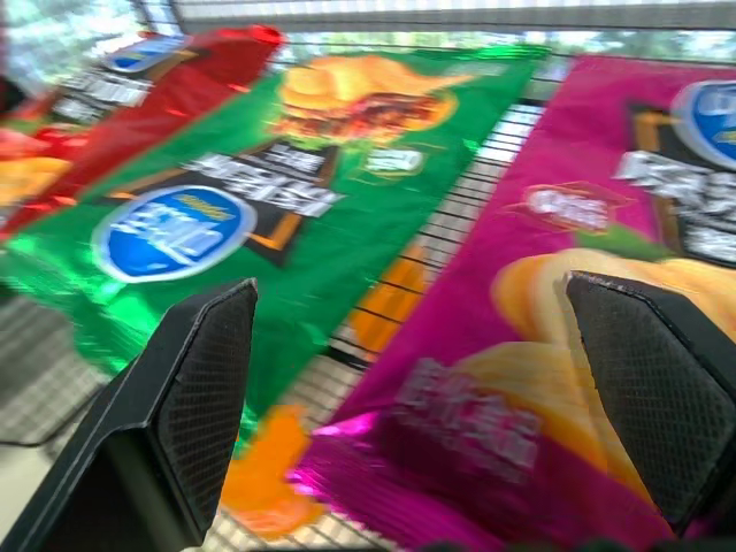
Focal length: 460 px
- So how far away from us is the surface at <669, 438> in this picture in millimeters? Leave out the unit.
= 68
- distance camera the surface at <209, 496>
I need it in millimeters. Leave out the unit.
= 74
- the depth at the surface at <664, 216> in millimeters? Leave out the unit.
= 125
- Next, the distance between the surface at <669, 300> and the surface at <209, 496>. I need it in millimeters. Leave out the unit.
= 85
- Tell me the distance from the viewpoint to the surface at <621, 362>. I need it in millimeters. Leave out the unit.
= 82
